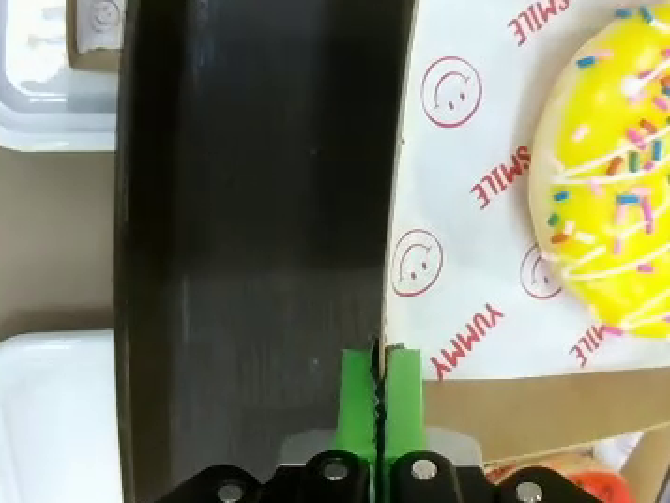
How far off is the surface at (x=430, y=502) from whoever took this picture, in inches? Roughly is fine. 4 inches
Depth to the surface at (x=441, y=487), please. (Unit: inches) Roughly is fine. 4 inches
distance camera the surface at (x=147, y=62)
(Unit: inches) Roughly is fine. 6 inches
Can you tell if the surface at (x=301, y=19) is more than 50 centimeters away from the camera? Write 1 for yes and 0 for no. 0
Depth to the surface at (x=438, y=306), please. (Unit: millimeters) 182 millimeters
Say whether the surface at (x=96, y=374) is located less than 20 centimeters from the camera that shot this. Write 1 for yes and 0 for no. 0
